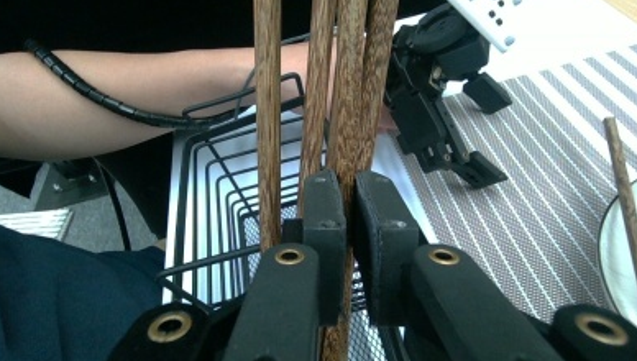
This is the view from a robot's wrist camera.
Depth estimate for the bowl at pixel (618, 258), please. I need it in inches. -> 9 in
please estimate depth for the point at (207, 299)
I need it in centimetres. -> 27 cm
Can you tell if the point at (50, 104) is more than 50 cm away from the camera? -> nope
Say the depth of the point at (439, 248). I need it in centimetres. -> 7 cm
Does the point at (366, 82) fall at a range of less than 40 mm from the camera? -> nope
